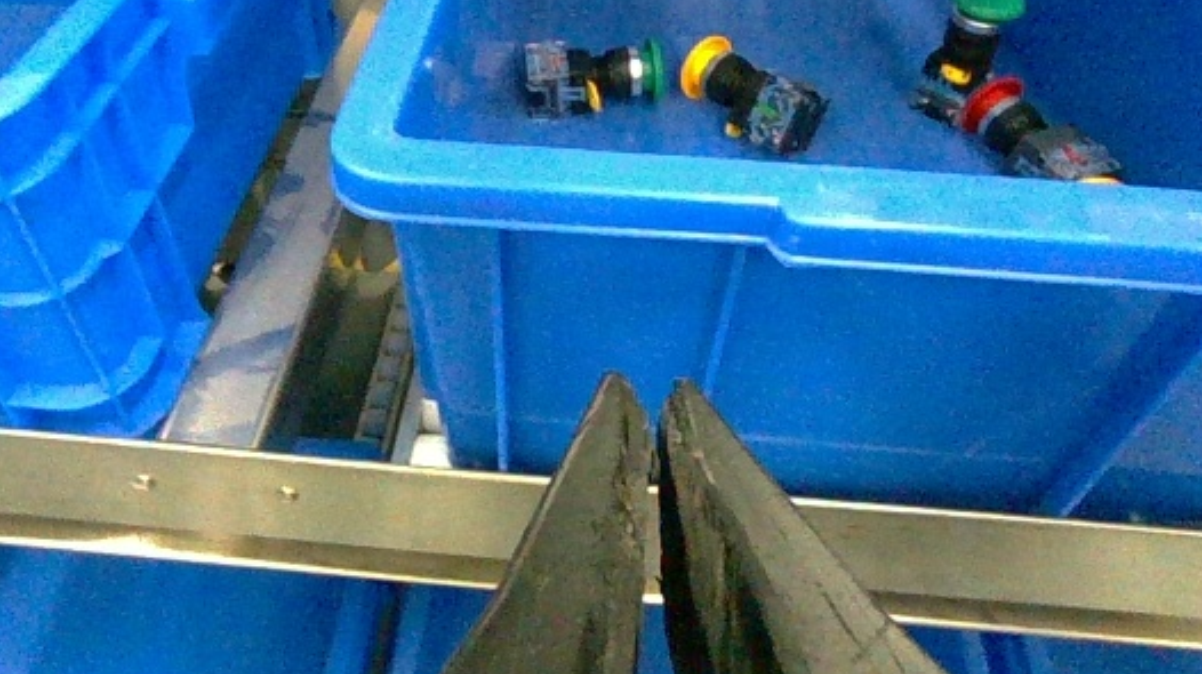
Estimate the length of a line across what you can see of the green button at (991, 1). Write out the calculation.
Real span ≈ 4.1 cm
Opposite edges: (954, 1), (1022, 1)
Span in pixels = 1022 - 954 = 68 px
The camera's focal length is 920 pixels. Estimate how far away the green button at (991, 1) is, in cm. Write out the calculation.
Distance from the camera = focal length × real span / span in pixels = 920 × 4.1 / 68 = 55.5 cm
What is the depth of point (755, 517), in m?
0.075
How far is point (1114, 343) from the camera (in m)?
0.272
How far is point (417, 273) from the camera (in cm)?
28.2
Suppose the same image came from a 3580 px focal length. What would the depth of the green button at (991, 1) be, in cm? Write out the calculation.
Distance from the camera = focal length × real span / span in pixels = 3580 × 4.1 / 68 = 215.9 cm
